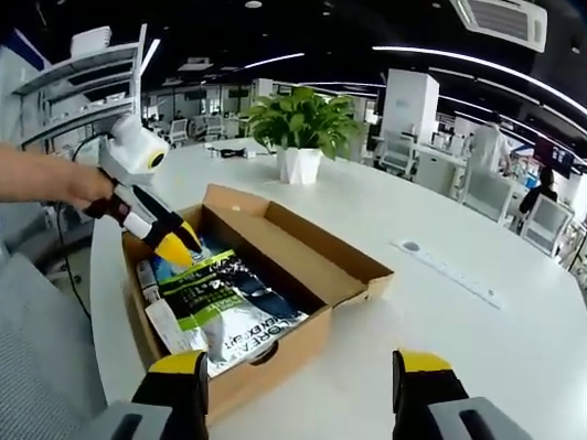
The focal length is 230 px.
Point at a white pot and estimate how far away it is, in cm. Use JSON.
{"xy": [299, 164], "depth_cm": 71.1}
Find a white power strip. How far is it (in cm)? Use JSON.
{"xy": [406, 245], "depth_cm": 48.3}
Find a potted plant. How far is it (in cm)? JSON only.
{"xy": [306, 128], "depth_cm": 62.6}
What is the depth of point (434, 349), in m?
0.263
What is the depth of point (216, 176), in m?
0.795
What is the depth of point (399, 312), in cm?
32.1
